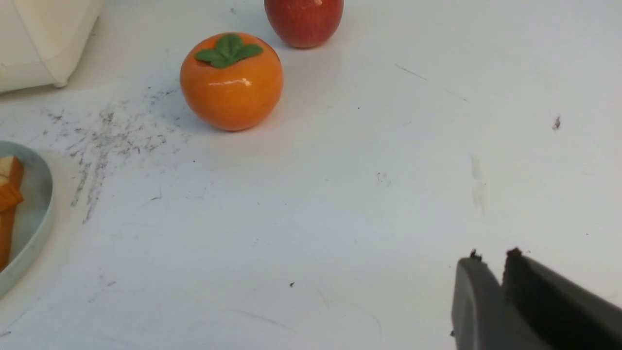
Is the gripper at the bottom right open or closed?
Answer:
It looks closed or nearly closed.
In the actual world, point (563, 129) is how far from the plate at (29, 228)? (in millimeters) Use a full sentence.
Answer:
A string stretched from point (563, 129) to the plate at (29, 228) would measure 398 mm.
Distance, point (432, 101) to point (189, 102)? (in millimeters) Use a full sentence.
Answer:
The 3D distance between point (432, 101) and point (189, 102) comes to 206 mm.
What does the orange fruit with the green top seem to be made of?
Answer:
Probably plastic, like a toy.
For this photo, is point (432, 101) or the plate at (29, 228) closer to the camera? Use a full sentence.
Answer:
Of point (432, 101) and the plate at (29, 228), nearest the camera position is the plate at (29, 228).
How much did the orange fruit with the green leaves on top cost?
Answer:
The photo can't tell me that.
